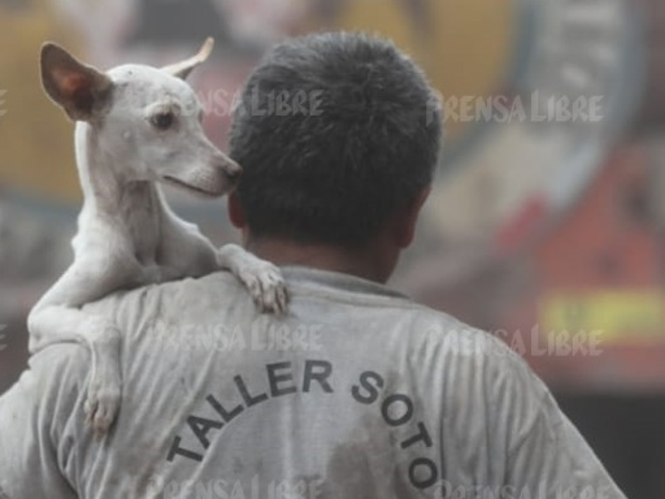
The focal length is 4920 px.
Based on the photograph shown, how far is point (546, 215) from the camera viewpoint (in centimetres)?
1135

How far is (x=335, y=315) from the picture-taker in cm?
498

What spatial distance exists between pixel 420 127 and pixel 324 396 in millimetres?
391

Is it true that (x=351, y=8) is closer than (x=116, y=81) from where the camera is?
No

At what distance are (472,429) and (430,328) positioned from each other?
13cm

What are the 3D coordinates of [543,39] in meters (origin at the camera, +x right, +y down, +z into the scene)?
(0.49, -0.49, 11.40)

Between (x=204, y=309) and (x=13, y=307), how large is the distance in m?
6.57

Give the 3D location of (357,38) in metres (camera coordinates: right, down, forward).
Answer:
(0.03, -0.22, 5.19)

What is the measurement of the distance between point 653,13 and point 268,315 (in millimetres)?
6673

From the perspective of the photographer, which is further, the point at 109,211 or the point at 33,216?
the point at 33,216

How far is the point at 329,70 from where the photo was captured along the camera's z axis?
16.7 ft

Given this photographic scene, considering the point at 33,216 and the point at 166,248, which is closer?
the point at 166,248

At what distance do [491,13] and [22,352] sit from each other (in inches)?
52.8

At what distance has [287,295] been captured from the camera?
5008mm

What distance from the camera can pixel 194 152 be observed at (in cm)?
535

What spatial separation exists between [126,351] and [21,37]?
7.00 metres

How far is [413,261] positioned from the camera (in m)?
11.5

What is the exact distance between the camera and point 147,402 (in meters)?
4.95

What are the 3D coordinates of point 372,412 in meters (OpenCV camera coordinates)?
(0.04, 0.16, 4.87)

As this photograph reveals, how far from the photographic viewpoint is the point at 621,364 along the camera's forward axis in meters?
11.1

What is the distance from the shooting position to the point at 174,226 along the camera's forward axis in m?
5.72
